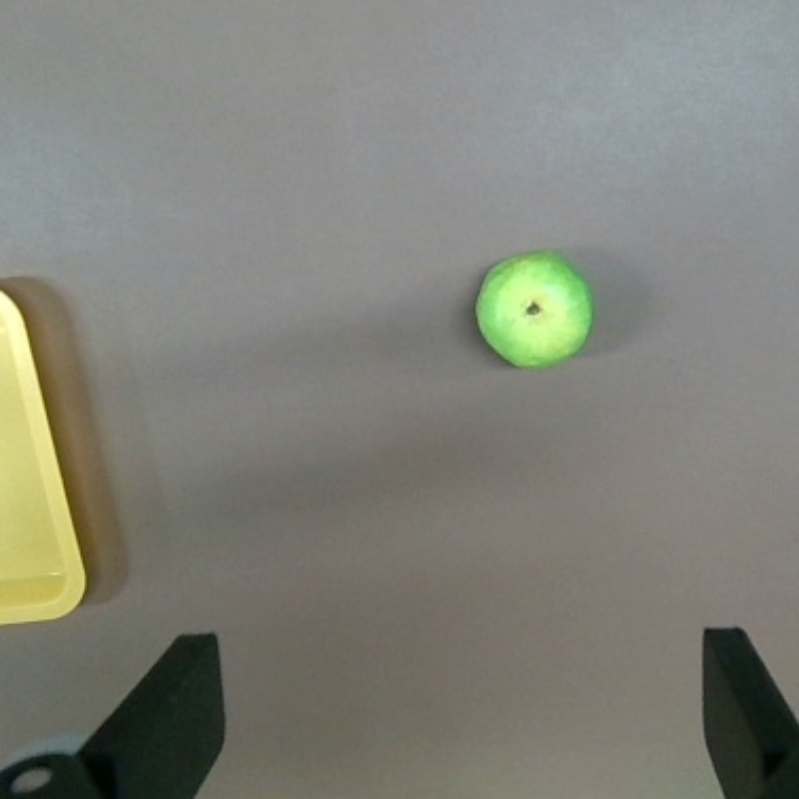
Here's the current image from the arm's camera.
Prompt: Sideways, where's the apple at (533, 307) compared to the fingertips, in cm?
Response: right: 2.5 cm

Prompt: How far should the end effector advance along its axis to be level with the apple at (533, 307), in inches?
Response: ~14.4 in

